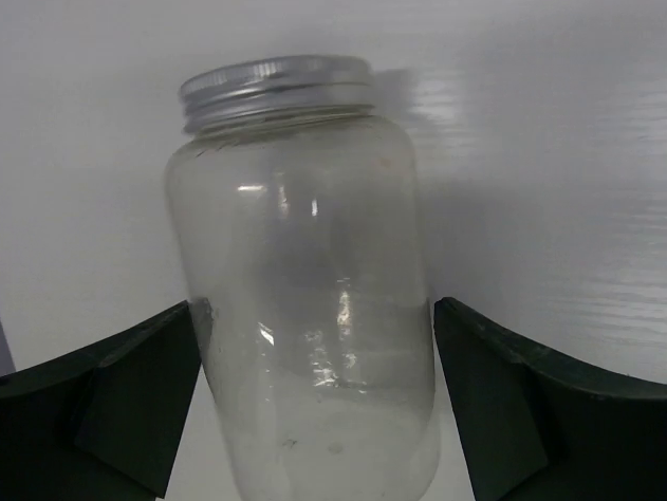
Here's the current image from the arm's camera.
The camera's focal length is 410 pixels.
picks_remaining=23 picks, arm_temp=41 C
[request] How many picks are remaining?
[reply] 23 picks
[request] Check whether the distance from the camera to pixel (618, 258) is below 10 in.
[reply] yes
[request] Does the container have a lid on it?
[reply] Yes, a silver one
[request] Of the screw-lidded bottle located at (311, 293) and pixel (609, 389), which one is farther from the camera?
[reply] That's the screw-lidded bottle located at (311, 293).
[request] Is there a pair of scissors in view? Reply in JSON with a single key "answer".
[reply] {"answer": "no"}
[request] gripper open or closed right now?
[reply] Open, around the jar
